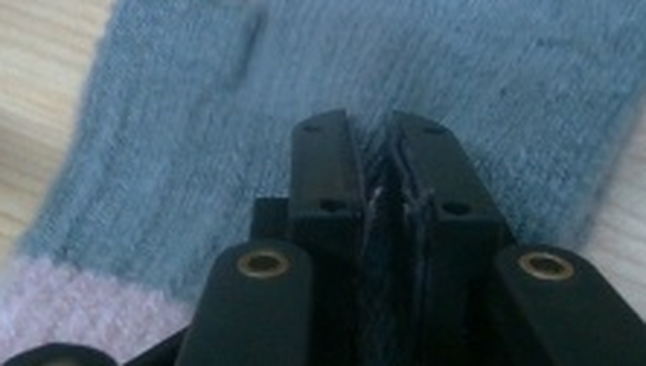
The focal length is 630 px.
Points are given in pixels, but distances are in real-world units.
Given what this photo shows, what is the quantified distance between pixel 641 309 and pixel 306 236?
8.0cm

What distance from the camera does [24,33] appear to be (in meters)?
0.160

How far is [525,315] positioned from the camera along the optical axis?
0.209 ft

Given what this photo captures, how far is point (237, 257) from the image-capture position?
0.239ft

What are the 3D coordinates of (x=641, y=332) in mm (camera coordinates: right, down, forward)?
(30, 14, 61)

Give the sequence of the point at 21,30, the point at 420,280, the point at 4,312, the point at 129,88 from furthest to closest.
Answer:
the point at 21,30 → the point at 129,88 → the point at 4,312 → the point at 420,280

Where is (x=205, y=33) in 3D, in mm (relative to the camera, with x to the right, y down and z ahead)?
(-27, -34, 142)

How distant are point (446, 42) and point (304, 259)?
0.247 feet

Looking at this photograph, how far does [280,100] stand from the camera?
12.9cm

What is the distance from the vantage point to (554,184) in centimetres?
10.9

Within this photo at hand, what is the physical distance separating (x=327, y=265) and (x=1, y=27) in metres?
0.130

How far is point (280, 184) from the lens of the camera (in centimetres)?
11.8

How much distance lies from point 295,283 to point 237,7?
95 mm

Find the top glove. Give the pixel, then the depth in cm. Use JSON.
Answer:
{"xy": [475, 10], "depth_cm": 13.6}

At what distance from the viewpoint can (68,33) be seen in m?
0.158

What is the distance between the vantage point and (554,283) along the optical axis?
0.069m

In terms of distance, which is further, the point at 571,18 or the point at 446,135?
the point at 571,18

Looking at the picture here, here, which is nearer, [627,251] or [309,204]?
[309,204]
